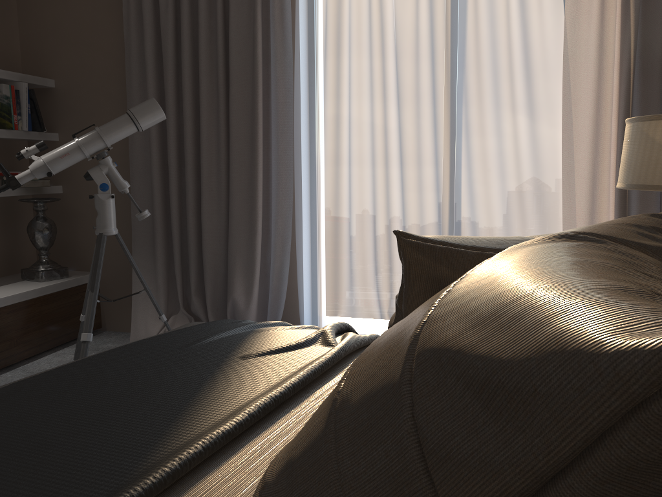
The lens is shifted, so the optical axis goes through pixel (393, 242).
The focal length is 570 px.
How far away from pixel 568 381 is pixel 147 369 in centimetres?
117

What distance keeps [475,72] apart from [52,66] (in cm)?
260

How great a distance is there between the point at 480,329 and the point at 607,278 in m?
0.09

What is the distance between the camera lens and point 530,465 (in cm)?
32

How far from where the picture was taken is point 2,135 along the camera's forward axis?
125 inches

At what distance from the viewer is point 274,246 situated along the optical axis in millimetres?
3213

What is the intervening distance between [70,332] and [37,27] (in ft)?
6.19

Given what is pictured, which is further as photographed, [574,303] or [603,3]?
[603,3]

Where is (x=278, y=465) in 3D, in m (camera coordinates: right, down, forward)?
(-0.11, 0.22, 0.55)

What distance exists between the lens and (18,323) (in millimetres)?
3054

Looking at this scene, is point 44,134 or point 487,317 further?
point 44,134

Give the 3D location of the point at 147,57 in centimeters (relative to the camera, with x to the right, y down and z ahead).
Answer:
(-140, -105, 323)

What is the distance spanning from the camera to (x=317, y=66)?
3170mm

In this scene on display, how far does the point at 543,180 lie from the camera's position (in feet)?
9.89

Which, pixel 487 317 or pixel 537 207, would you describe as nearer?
pixel 487 317

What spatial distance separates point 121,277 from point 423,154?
2.09 m

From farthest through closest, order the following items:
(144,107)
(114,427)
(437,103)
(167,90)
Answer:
(167,90) > (437,103) > (144,107) > (114,427)

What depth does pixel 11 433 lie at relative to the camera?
0.95m

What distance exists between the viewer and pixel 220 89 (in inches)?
125

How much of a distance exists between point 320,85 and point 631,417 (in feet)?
10.2

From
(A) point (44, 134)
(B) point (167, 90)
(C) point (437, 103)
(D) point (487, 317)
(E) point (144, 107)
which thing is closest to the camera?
(D) point (487, 317)

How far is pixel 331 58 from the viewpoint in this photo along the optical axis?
3.09 meters

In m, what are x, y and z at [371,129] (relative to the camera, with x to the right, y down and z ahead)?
(-0.12, -0.62, 3.14)
